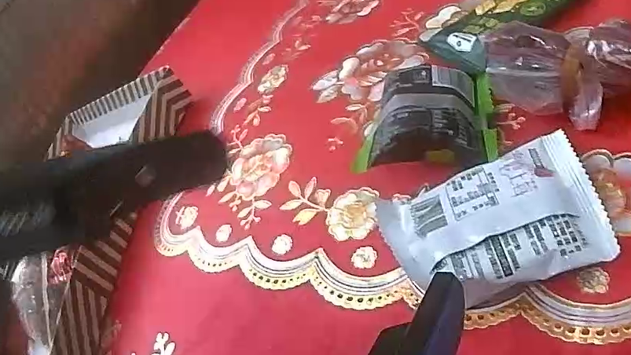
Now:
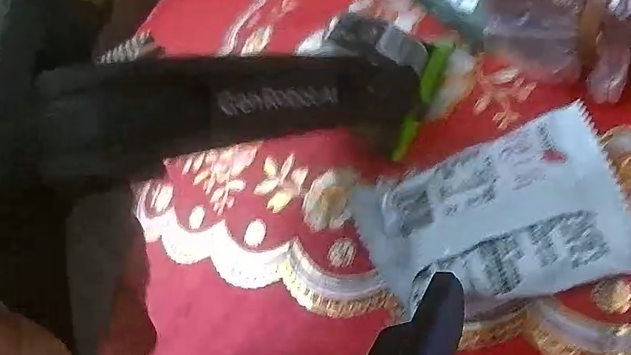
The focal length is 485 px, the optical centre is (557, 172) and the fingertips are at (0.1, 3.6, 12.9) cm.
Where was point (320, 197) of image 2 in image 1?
[343, 212]
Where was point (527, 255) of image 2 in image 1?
[524, 248]
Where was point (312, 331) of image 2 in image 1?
[339, 324]
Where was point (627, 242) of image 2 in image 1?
[604, 237]
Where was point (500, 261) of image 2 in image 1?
[502, 253]
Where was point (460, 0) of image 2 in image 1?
[460, 45]
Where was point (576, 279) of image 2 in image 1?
[563, 266]
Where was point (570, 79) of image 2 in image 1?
[555, 111]
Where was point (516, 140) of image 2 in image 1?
[512, 160]
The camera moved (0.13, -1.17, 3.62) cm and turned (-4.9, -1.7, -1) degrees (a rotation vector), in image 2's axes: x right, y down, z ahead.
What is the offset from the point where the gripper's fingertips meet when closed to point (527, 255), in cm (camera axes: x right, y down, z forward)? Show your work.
Same point in image 1: (524, 248)
Lens distortion: small
Without the rotation = (524, 248) rotated by (4.9, 1.7, 1) degrees = (538, 205)
Parallax in y = 205 − 255 = -50 px
Pixels from centre = 205 − 172 = 33 px
Depth = (focal length × move down − pixels from centre × move ahead) / parallax = (485 × (-1.17) − 33 × 3.62) / (-50) = (-567.45 − 119.46) / (-50) = -686.91 / (-50) = 13.7 cm
Right of the camera = (x − centre x) × depth / focal length = (527 − 557) × 13.7 / 485 = -0.8 cm
Down from the camera = (y − centre y) × depth / focal length = (255 − 172) × 13.7 / 485 = 2.3 cm
From the fingertips = (right, down, depth) − fingertips = (-0.8, 2.3, 13.7) − (0.1, 3.6, 12.9) = (-0.9, -1.3, 0.8) cm
Is that point where the fingertips would close? maybe
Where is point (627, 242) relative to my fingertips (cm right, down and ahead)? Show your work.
Same point in image 1: (604, 237)
Lens distortion: small
Without the rotation = (604, 237) rotated by (4.9, 1.7, 1) degrees = (617, 196)
Parallax in y = 196 − 242 = -46 px
Pixels from centre = 196 − 172 = 24 px
Depth = (focal length × move down − pixels from centre × move ahead) / parallax = (485 × (-1.17) − 24 × 3.62) / (-46) = (-567.45 − 86.88) / (-46) = -654.33 / (-46) = 14.2 cm
Right of the camera = (x − centre x) × depth / focal length = (627 − 557) × 14.2 / 485 = 2.0 cm
Down from the camera = (y − centre y) × depth / focal length = (242 − 172) × 14.2 / 485 = 2.0 cm
From the fingertips = (right, down, depth) − fingertips = (2.0, 2.0, 14.2) − (0.1, 3.6, 12.9) = (1.9, -1.6, 1.3) cm
Is that point where the fingertips would close? no
